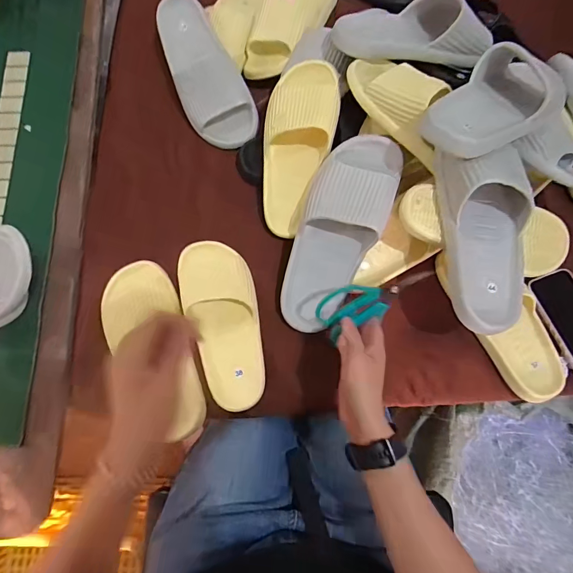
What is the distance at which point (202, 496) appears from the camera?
0.462 metres

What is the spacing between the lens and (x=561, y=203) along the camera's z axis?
1.994ft

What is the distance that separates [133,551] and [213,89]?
2.372 ft

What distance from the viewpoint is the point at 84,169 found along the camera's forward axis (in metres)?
0.596

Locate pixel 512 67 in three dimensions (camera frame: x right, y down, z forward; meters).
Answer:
(0.322, -0.312, 0.526)

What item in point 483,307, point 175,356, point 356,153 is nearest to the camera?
point 175,356

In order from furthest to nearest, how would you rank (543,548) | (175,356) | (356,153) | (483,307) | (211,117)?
(543,548)
(211,117)
(356,153)
(483,307)
(175,356)

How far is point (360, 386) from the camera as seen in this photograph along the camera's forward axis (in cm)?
39.6

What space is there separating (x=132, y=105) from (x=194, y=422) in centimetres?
52.1

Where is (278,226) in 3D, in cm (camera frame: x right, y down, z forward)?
(-1.2, -9.1, 55.8)

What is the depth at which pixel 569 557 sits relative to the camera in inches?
29.92

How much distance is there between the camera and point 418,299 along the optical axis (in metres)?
0.516

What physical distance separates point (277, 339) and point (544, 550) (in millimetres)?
721

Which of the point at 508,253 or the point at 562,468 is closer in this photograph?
the point at 508,253

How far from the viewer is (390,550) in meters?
0.355

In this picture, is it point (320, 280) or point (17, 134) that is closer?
point (320, 280)

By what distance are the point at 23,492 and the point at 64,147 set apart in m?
0.508

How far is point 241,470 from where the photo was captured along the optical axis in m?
0.482

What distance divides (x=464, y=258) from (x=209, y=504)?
431 mm

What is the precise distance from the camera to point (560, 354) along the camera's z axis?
52.1 cm

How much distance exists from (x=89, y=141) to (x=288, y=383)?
20.11 inches

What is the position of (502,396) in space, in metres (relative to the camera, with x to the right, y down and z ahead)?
(0.301, 0.154, 0.515)

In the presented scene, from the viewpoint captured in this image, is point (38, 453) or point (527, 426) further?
point (527, 426)
